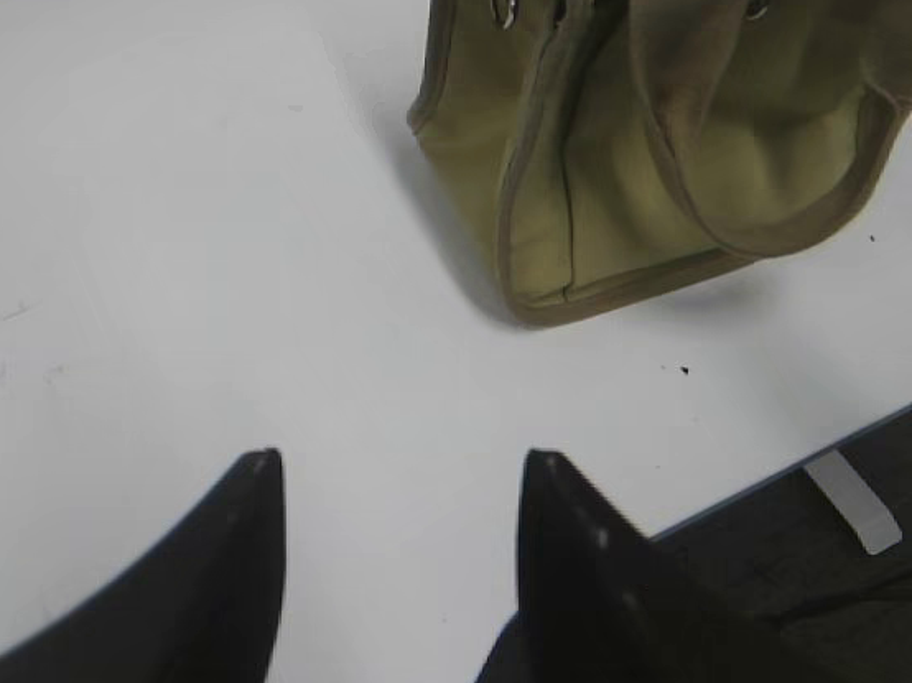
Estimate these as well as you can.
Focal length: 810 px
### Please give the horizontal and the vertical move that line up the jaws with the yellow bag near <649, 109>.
Right: 9.8 cm and up: 3.0 cm.

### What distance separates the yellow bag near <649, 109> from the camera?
31.3 cm.

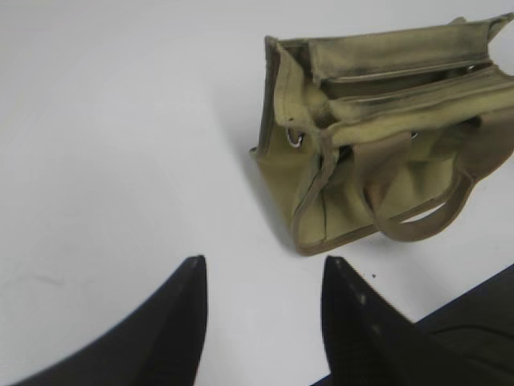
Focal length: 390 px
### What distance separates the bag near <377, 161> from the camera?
30.9 cm.

